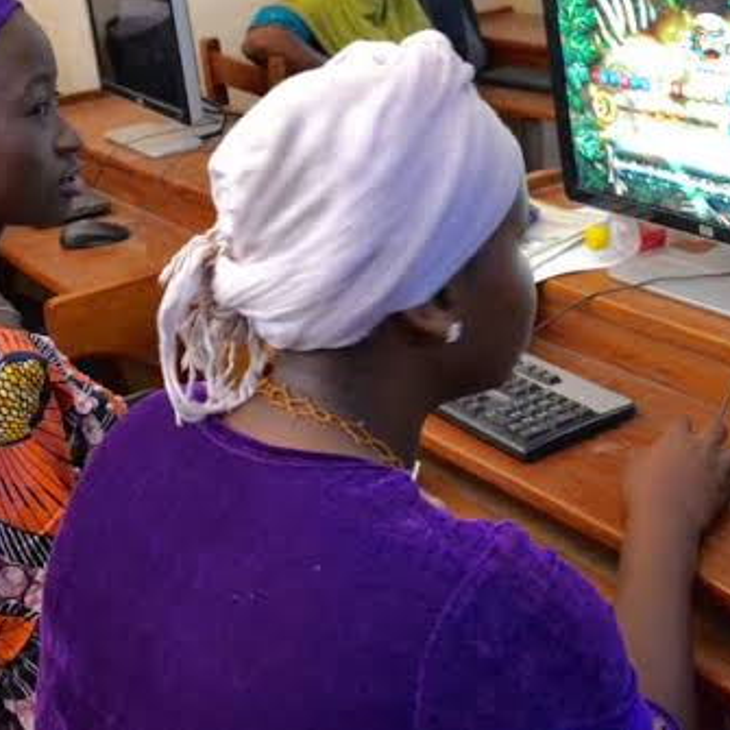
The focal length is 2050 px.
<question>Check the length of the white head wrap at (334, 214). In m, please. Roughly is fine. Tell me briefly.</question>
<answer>I'd say 0.3 meters.</answer>
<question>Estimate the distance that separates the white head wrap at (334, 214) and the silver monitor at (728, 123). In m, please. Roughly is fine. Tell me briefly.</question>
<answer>Best guess: 0.9 meters.</answer>
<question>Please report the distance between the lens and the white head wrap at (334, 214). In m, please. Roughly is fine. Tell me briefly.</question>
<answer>The white head wrap at (334, 214) sits about 1.6 meters away.</answer>
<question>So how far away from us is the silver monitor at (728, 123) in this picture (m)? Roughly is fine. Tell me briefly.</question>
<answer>Maybe 2.4 meters.</answer>
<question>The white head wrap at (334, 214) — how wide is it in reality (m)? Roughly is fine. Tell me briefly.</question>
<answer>About 0.2 meters across.</answer>
